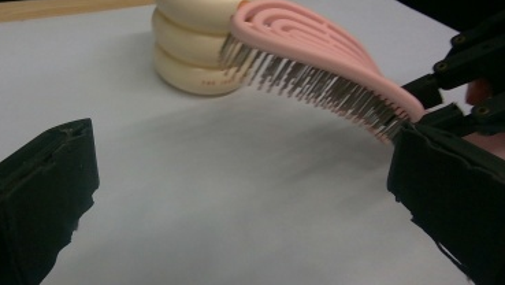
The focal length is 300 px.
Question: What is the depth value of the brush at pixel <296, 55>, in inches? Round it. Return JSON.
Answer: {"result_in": 5}

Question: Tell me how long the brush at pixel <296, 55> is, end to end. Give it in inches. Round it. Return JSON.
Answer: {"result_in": 4}

